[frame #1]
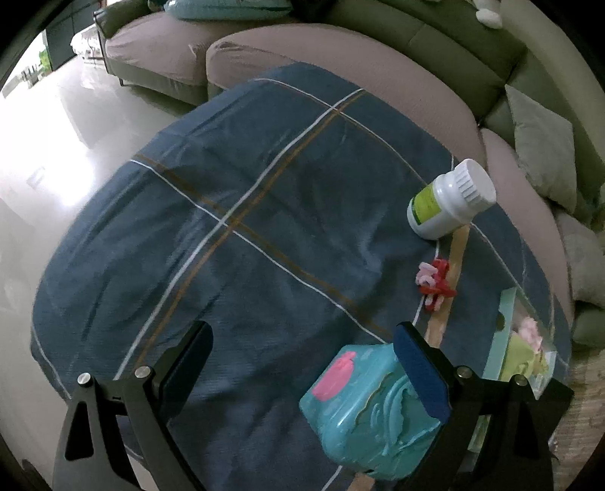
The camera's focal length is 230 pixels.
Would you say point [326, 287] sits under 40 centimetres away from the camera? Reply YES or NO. YES.
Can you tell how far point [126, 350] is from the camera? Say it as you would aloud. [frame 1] Thirteen centimetres.
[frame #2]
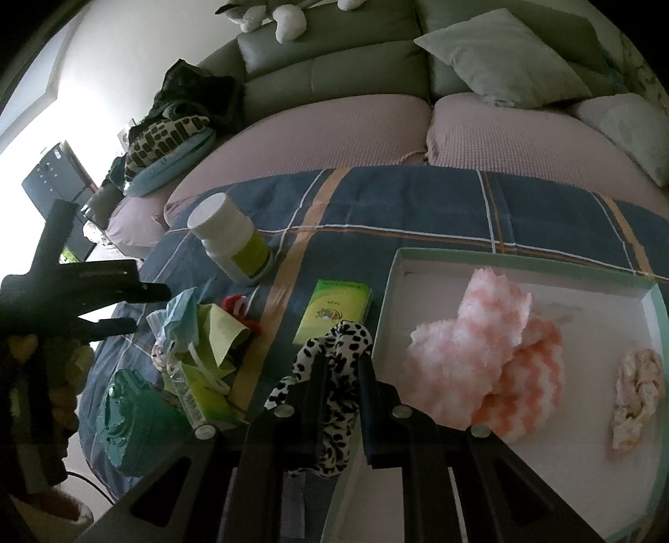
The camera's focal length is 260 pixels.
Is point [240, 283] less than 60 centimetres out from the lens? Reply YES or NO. YES.
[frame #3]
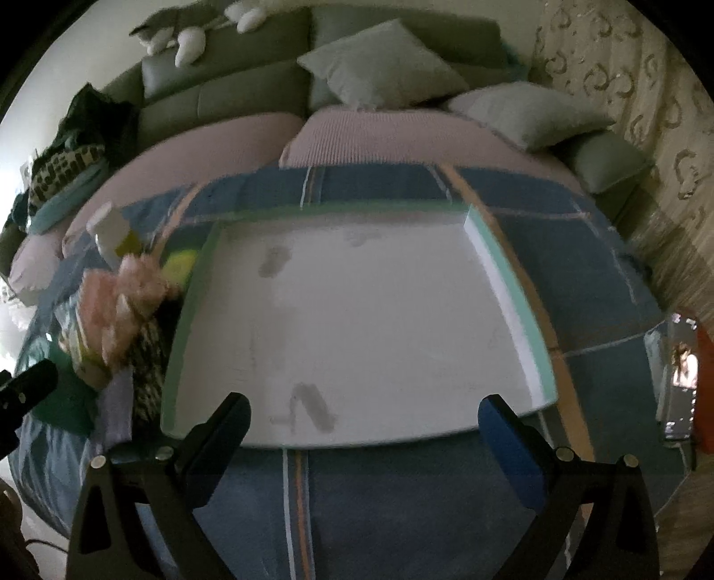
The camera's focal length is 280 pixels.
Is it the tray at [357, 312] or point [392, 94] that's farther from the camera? Point [392, 94].
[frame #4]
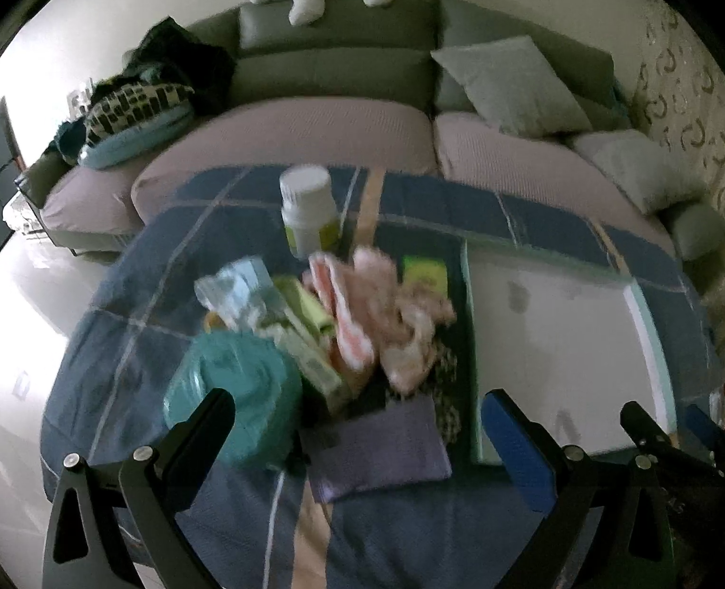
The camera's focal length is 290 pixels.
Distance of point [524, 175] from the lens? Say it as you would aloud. Fifty centimetres.
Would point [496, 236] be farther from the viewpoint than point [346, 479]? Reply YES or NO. YES.
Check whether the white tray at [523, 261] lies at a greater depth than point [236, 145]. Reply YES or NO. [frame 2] NO.
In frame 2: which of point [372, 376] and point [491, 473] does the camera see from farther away Point [372, 376].
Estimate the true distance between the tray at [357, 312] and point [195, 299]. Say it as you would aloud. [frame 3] Fifteen centimetres.
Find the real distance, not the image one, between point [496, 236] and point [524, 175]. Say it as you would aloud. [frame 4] Twenty-eight centimetres.
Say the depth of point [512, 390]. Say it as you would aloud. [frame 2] Twelve centimetres.
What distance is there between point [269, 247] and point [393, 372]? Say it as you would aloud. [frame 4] Twenty-two centimetres.
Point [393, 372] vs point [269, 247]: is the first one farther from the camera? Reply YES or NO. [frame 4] NO.
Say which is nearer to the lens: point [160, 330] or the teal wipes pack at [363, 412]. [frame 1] The teal wipes pack at [363, 412].
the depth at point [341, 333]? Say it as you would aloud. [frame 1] Nineteen centimetres.
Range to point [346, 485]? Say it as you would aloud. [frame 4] Seventeen centimetres.
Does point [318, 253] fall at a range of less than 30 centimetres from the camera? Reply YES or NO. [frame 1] YES.
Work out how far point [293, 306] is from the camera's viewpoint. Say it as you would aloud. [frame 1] Eighteen centimetres.
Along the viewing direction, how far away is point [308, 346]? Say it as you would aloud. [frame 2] Thirteen centimetres.
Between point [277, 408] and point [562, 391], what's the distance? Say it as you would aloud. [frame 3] Twenty-three centimetres.
